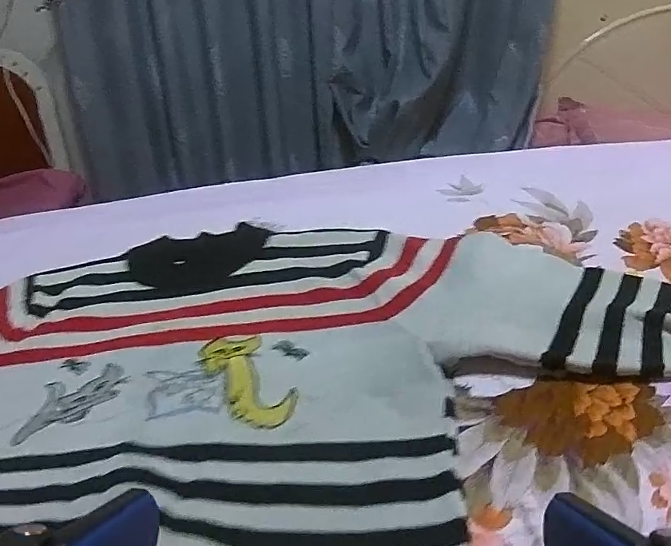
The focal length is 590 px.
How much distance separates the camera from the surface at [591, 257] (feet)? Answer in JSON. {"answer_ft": 1.8}
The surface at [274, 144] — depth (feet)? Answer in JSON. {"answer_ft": 5.8}
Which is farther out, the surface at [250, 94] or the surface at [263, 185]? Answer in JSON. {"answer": "surface at [250, 94]"}
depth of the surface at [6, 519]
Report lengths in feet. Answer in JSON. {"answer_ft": 1.1}
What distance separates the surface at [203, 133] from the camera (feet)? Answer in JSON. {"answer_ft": 5.8}
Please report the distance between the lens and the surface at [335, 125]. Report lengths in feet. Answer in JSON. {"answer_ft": 5.7}
